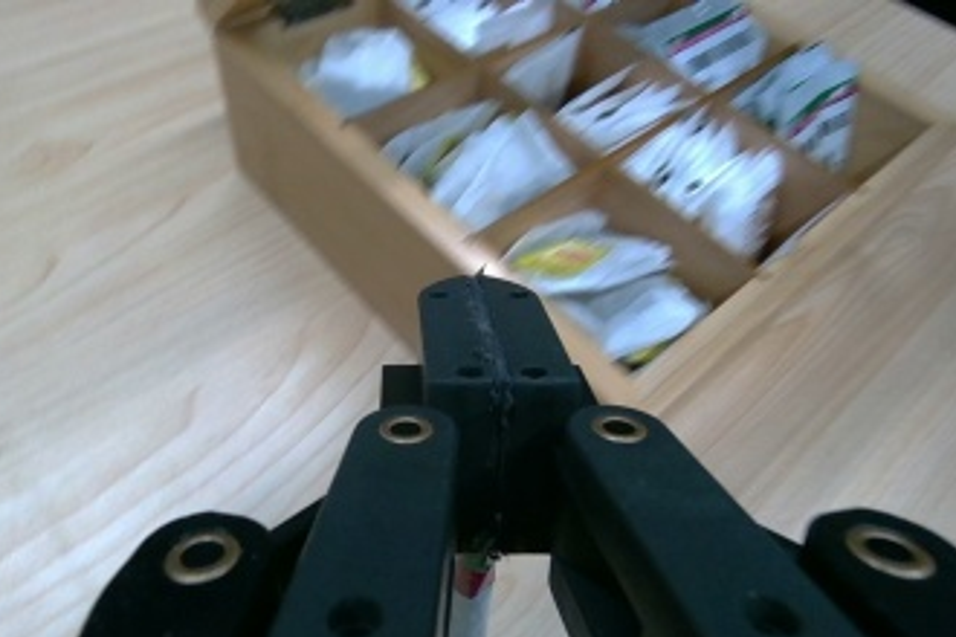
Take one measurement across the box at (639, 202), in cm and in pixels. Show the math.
Physical size ~ 25.0 cm
Endpoints: (276, 202), (890, 202)
Size in the image = 890 - 276 = 614 px
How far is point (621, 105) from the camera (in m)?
0.261
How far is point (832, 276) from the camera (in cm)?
31.1
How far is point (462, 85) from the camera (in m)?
0.251
